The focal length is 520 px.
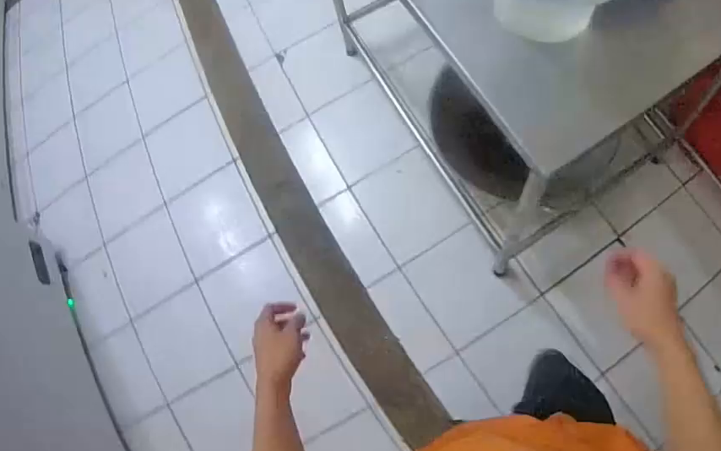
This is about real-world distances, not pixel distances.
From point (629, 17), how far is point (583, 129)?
0.732 feet

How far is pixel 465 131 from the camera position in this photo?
4.906 ft

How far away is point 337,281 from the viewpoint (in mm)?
1532

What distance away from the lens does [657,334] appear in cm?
46.1

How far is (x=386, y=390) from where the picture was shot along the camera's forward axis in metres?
1.46

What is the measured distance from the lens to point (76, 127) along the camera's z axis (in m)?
1.87

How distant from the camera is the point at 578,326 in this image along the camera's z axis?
140.4 cm

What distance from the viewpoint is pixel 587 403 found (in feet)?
2.43

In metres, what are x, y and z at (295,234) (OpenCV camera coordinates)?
(-0.202, 0.032, 1.612)

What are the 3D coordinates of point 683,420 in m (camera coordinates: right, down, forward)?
(0.278, 0.195, 0.389)

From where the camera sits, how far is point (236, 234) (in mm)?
1651

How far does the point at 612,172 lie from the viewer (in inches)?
55.05

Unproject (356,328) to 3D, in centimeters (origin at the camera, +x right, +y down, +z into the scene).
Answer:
(-1.9, 29.8, 149.6)
